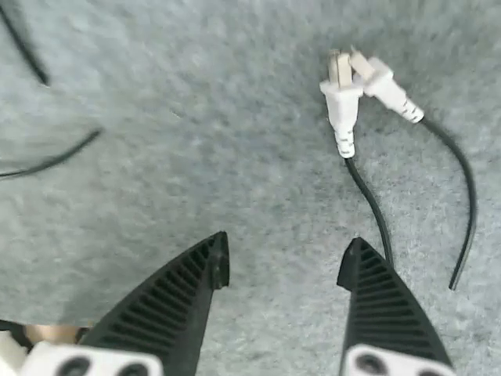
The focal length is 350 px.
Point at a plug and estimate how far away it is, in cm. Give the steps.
Position in the image: (341, 93)
Opposite edges: (327, 108), (358, 99)
Span in pixels = sqrt((358 - 327)^2 + (108 - 99)^2) = 32 px
Physical span ≈ 1.5 cm
Distance = focal length * physical span / span in pixels = 350 * 1.5 / 32 = 16.4 cm
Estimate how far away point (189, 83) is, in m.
0.179
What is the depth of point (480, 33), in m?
0.180
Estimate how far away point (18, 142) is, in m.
0.182
